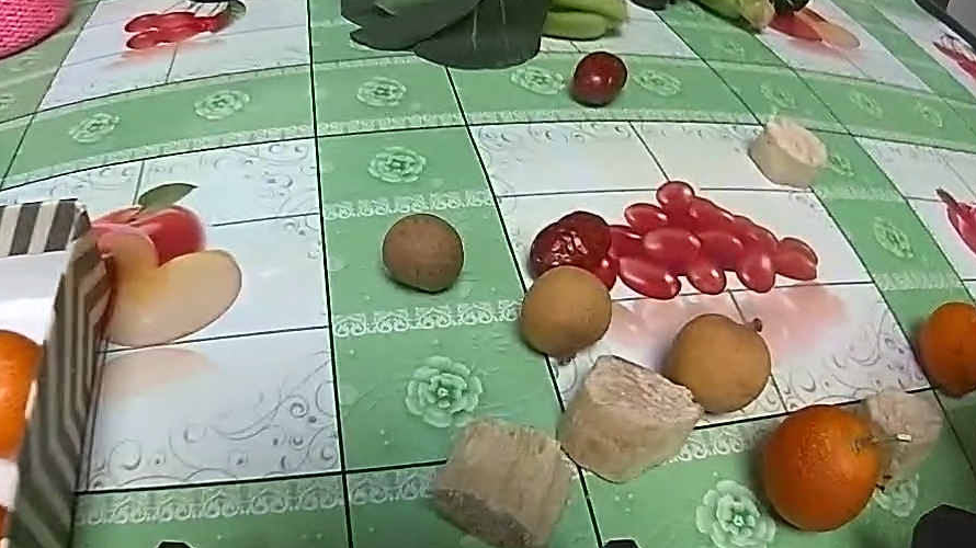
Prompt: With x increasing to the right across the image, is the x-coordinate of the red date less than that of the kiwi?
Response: No.

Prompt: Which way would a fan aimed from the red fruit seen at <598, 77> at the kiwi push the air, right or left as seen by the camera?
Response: Left.

